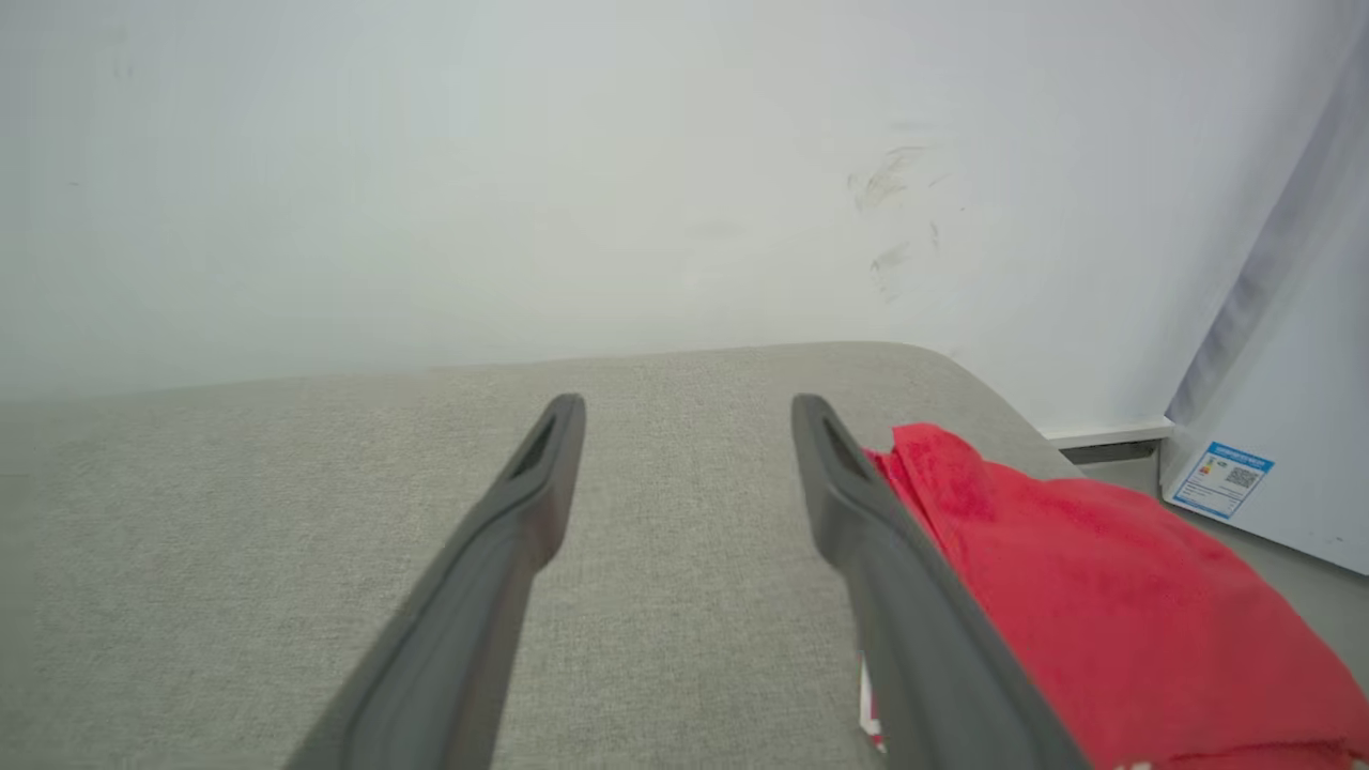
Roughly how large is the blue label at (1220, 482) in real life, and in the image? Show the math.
True size ≈ 10.7 cm
Opposite edges: (1199, 511), (1244, 452)
Size in the image = √((1244 − 1199)² + (511 − 452)²) = 74 px
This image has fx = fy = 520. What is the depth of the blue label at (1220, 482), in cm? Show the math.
Distance from the camera = focal length × true size / size in the image = 520 × 10.7 / 74 = 75.2 cm
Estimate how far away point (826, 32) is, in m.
0.494
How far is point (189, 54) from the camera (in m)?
0.452
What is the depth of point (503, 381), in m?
0.436
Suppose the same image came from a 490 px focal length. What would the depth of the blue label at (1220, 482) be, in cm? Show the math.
Distance from the camera = focal length × true size / size in the image = 490 × 10.7 / 74 = 70.9 cm
